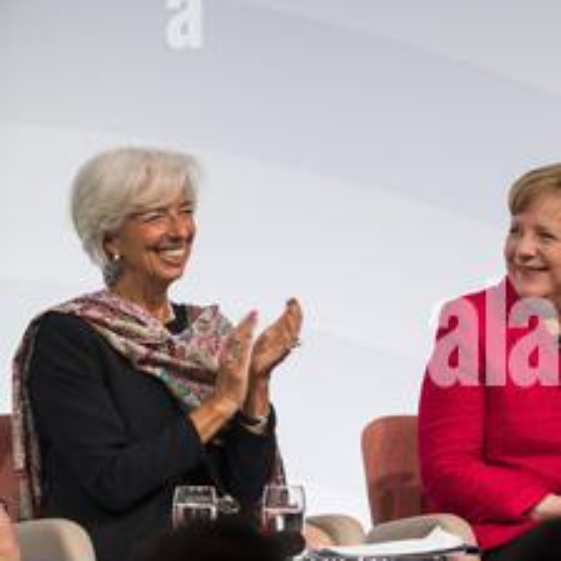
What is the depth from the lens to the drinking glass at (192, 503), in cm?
874.2
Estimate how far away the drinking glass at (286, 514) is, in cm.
882.8
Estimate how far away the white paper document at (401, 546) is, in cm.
870.7
